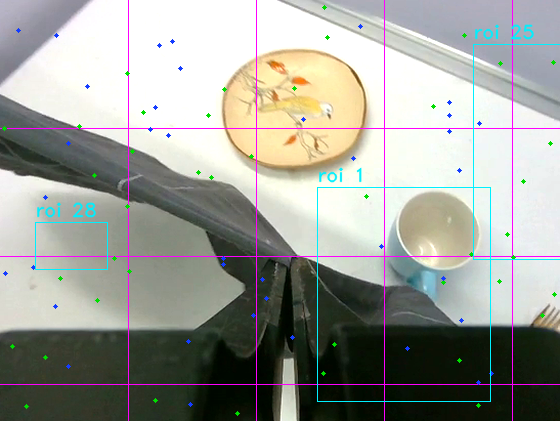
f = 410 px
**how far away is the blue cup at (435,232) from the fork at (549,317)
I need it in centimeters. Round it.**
16

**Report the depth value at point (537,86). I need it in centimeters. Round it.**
56

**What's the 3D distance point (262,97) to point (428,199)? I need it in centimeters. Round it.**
28

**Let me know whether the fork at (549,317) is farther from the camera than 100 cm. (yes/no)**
No

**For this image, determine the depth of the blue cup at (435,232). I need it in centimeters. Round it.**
46

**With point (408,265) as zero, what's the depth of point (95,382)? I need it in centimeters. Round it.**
-37

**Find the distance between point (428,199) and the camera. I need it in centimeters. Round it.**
41

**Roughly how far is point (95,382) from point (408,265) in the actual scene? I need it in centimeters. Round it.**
39

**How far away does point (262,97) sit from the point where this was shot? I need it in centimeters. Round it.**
57

